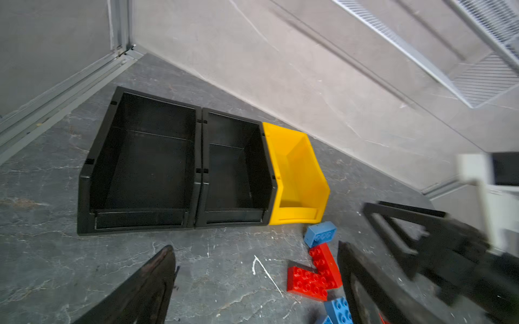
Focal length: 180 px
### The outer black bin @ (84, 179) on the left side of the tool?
yes

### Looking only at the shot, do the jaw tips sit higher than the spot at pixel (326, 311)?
yes

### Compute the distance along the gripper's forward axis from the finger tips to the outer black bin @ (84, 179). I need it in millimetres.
96

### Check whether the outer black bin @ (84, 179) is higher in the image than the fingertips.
yes

